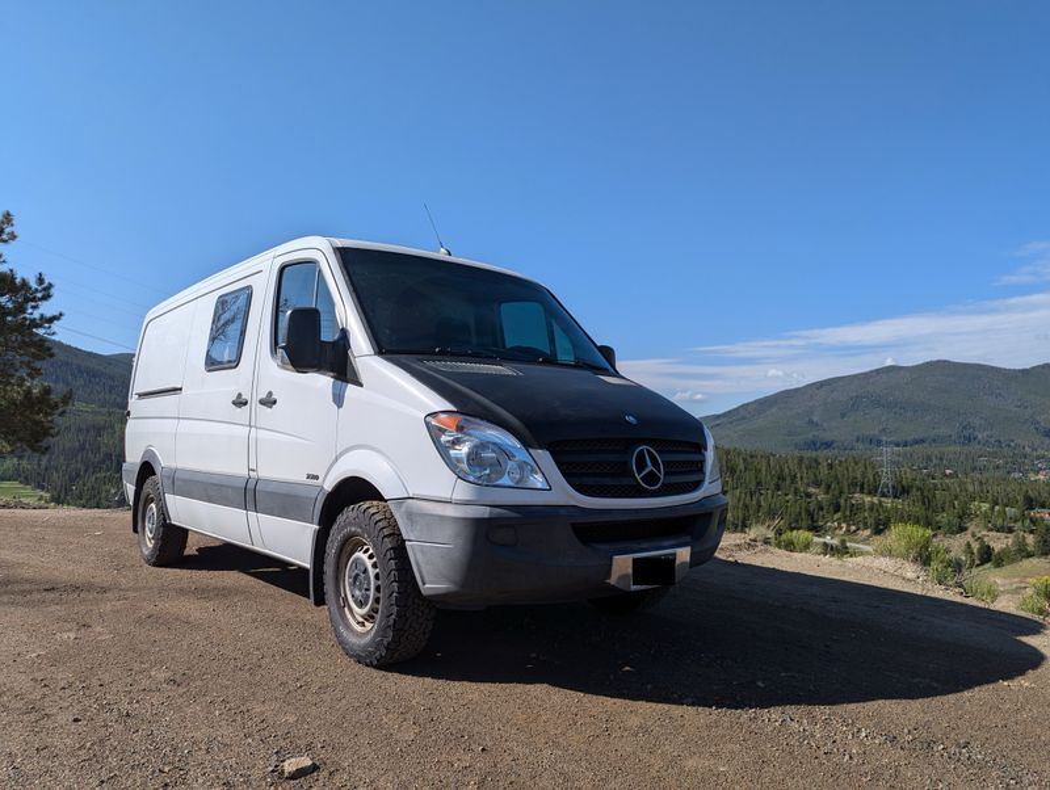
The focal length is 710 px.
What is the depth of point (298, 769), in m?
2.664
